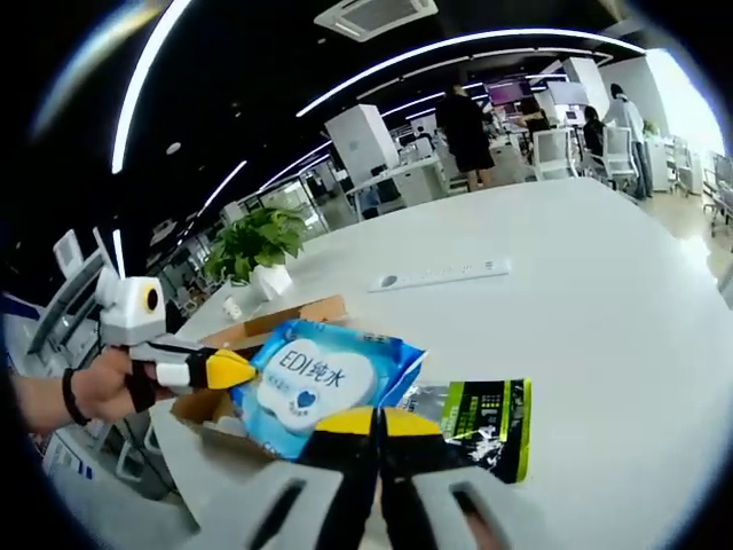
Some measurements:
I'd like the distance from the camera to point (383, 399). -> I'd say 12.5 centimeters.
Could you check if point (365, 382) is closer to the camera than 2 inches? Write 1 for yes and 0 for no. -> 0
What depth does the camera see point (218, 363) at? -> Its depth is about 17.1 centimeters.
